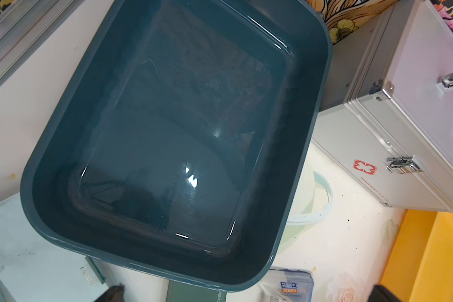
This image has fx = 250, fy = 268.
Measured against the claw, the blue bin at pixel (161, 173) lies left.
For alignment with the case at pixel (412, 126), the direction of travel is right.
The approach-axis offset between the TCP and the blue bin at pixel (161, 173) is 205 mm.
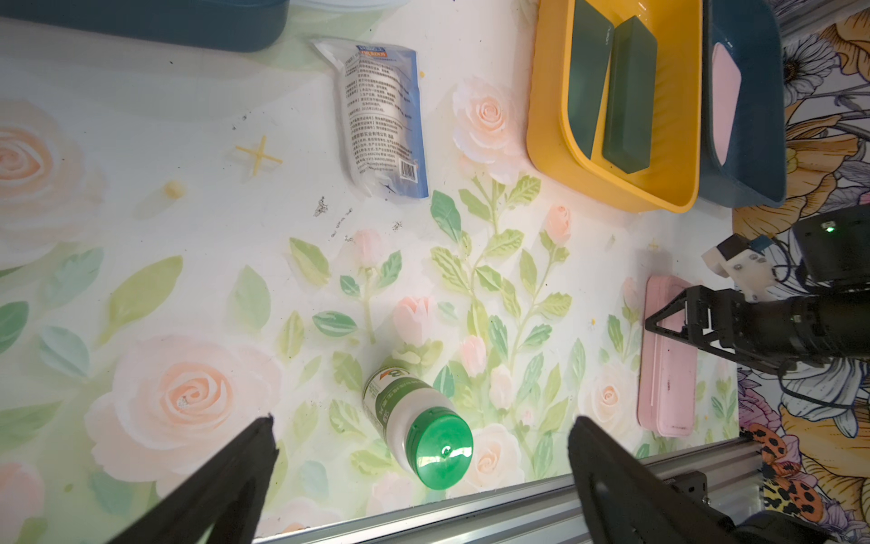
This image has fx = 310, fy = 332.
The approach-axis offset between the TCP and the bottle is 55 mm.
